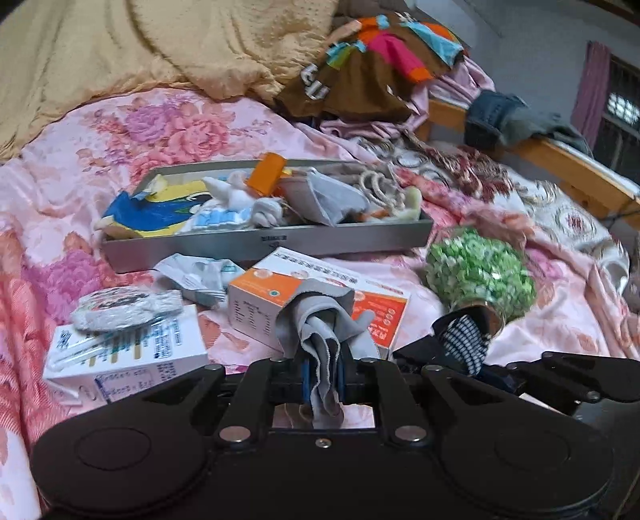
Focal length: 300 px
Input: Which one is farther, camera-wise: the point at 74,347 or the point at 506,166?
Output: The point at 506,166.
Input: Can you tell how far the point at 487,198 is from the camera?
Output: 41.7 cm.
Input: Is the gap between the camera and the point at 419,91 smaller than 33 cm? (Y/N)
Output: N.
